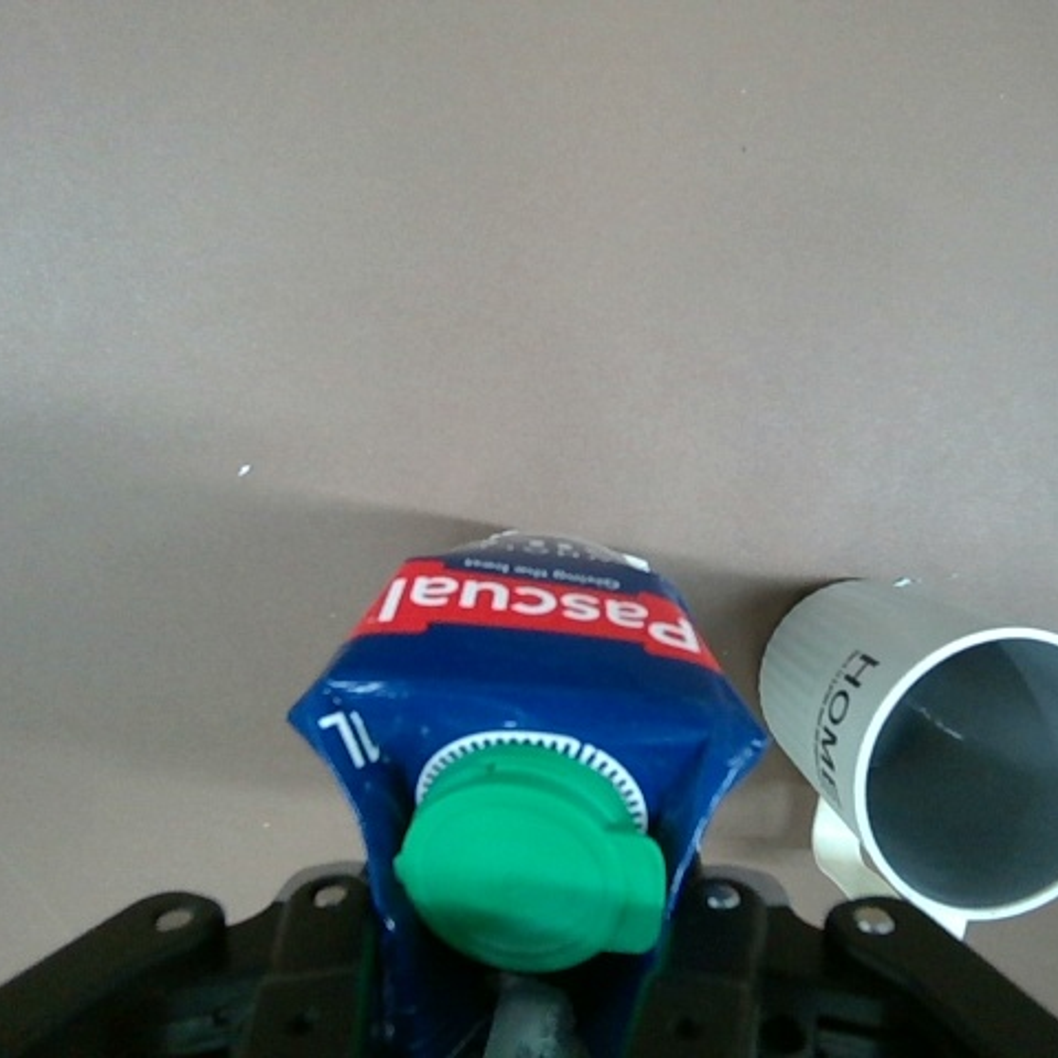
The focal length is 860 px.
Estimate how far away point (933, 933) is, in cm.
10.8
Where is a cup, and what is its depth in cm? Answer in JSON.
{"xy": [966, 743], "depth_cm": 29.2}
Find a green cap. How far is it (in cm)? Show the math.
Location: (525, 865)
Edges: (420, 807), (661, 927)
Span in the image = √((661 - 420)² + (927 - 807)²) = 269 px
Physical span ≈ 3.5 cm
Depth = focal length × physical span / span in the image = 860 × 3.5 / 269 = 11.2 cm
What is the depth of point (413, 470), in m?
0.294
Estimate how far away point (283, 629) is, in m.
0.295
